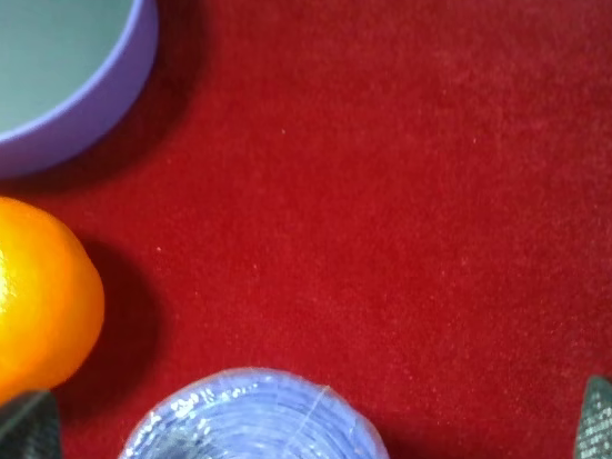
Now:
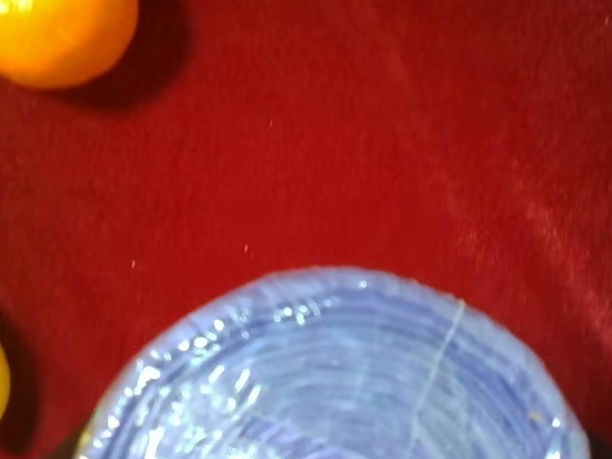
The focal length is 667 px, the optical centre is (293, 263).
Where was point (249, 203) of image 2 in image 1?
out of view
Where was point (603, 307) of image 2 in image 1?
out of view
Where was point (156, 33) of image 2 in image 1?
[123, 333]
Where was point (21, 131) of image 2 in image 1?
out of view
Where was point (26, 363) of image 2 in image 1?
out of view
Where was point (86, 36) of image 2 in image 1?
[34, 363]
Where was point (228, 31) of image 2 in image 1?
[204, 328]
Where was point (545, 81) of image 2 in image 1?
[567, 382]
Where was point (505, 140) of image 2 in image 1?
[529, 453]
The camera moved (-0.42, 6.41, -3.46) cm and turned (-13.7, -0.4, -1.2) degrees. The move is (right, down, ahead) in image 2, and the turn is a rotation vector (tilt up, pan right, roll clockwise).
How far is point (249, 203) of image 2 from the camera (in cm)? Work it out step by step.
Match in image 1: out of view, so can't triangulate
Depth by eye ≈ 29.5 cm
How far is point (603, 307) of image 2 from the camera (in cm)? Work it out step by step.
Match in image 1: out of view, so can't triangulate
Depth by eye ≈ 29.0 cm
